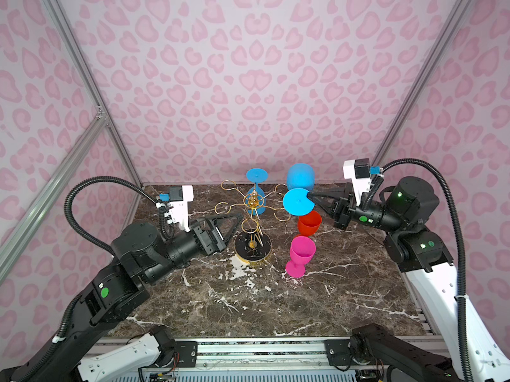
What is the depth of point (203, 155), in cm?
113.6
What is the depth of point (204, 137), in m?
1.069
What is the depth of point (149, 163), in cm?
117.9
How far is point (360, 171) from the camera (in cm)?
47.0
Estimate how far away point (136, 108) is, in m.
0.959
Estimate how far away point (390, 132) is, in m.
1.021
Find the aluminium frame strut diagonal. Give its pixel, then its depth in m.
(2, 260), 0.532 m
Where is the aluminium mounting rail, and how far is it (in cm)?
(249, 353), 76.2 cm
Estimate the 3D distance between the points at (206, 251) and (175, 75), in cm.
73.0
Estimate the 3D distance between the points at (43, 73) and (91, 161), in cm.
30.2
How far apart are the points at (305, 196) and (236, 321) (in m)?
0.516
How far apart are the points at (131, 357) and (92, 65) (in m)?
0.931
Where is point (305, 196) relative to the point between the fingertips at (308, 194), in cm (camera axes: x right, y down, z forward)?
-0.7, 0.6, 0.3
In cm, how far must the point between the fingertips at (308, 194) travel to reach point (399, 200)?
18.1
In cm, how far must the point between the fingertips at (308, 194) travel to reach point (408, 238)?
21.2
